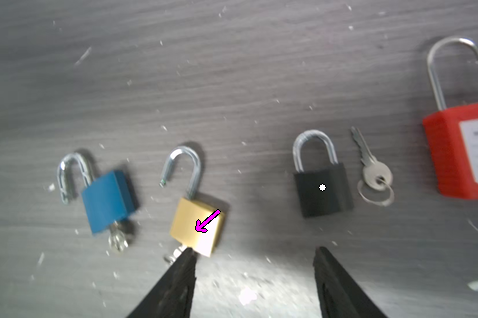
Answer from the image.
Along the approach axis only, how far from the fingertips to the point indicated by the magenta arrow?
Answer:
about 3.5 cm
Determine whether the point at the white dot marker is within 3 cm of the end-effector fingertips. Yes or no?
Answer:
no
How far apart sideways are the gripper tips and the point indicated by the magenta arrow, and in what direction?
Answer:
left by 3.8 cm
